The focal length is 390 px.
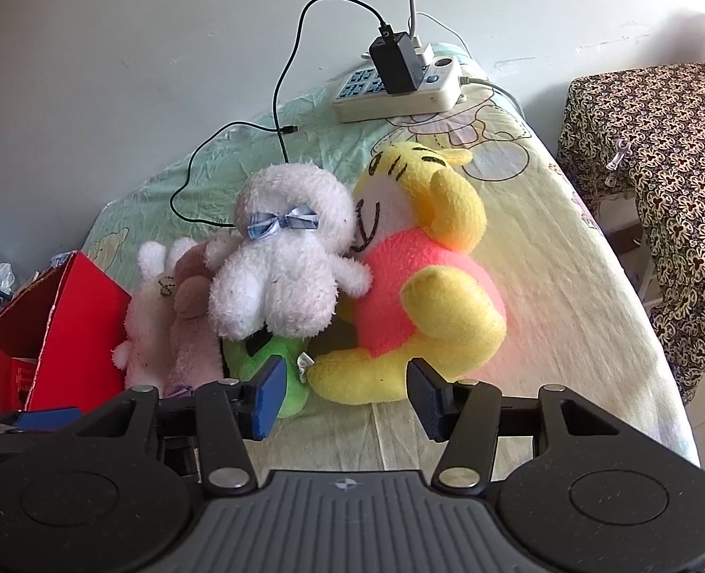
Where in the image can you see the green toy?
(295, 396)

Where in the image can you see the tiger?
[430, 295]

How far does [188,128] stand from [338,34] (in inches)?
12.16

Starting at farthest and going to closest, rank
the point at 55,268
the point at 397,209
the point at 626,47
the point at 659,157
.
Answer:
the point at 626,47 → the point at 659,157 → the point at 55,268 → the point at 397,209

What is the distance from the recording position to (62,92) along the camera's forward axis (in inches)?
19.76

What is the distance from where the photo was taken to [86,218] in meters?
0.734

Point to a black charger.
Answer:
(394, 61)

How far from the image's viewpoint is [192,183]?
1.866 ft

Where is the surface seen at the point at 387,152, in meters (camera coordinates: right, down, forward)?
(0.023, -0.087, 0.246)

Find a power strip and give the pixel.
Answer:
[400, 101]

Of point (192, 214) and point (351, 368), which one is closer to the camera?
point (351, 368)

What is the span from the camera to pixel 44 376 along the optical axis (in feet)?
0.752

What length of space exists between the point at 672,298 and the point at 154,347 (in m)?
0.575

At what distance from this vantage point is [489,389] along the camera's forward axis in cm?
9.3

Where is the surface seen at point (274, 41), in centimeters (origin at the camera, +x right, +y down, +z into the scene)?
(-12.1, -38.0, 51.6)

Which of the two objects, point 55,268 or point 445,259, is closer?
point 445,259

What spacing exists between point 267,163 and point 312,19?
0.247m

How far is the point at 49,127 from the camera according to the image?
1.794 ft

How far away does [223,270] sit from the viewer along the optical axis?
205 mm

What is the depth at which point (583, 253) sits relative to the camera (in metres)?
0.251

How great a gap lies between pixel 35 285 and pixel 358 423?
1.224ft
